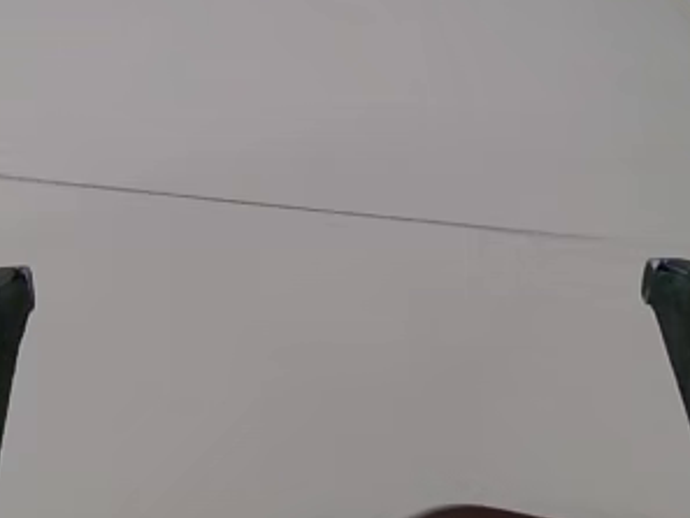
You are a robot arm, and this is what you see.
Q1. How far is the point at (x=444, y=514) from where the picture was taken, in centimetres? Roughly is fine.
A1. It's about 22 cm away.

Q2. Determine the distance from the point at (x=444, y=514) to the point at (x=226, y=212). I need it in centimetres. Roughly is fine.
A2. It's about 12 cm.

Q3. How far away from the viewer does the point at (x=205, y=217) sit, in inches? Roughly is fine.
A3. It's roughly 12 in from the lens.

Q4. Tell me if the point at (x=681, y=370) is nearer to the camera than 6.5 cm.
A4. no

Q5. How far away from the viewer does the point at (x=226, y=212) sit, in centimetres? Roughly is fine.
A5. Maybe 30 cm.

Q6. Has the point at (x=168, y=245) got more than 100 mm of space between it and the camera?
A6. yes

